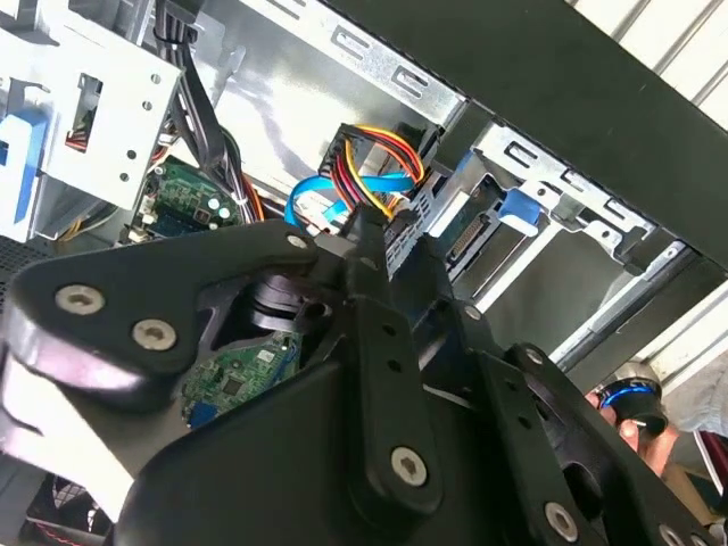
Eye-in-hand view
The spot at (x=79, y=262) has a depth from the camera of 0.07 meters.
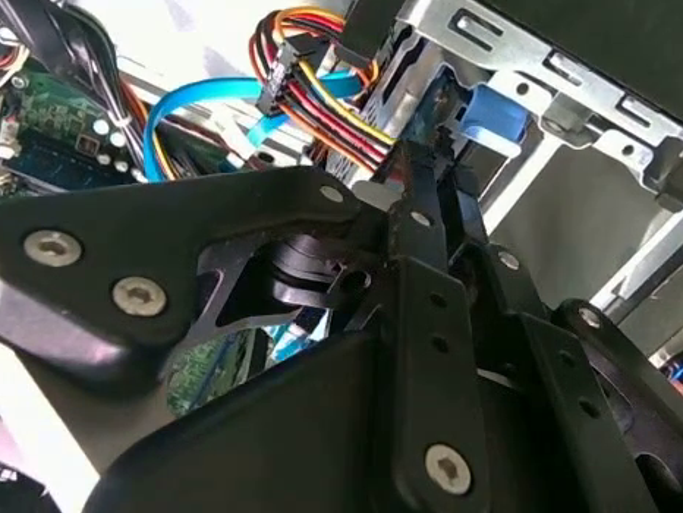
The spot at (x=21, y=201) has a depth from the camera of 0.08 meters.
